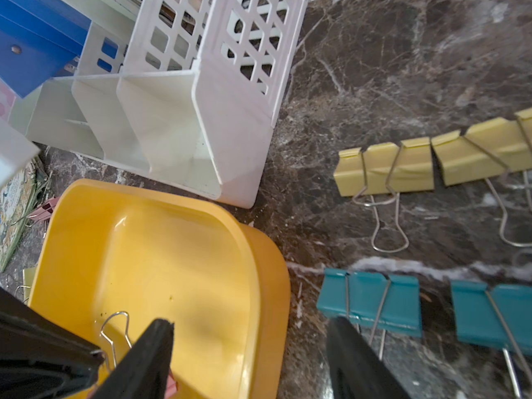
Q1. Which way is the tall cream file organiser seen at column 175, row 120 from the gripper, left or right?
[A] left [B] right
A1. A

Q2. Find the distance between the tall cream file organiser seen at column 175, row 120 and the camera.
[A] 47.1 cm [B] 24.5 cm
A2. B

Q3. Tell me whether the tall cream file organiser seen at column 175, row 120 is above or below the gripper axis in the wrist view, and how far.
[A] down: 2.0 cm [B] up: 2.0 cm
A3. B

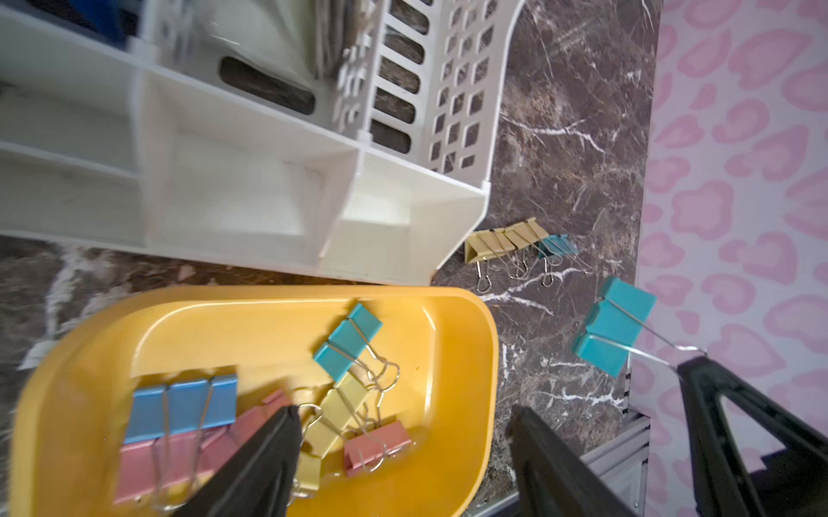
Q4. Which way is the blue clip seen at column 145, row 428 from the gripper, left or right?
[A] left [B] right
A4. A

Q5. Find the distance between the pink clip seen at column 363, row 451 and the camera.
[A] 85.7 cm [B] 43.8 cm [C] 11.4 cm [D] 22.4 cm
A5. D

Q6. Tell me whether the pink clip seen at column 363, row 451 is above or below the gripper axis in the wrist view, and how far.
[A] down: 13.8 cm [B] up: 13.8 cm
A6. A

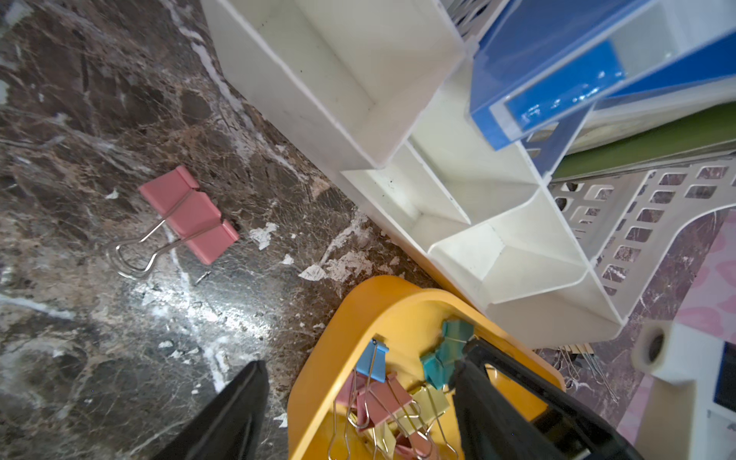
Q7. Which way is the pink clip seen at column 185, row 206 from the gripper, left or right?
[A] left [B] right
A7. A

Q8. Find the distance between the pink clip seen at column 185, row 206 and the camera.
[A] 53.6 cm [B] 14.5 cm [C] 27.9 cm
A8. B

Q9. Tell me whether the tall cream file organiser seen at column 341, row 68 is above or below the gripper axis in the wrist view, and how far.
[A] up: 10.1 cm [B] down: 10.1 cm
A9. A

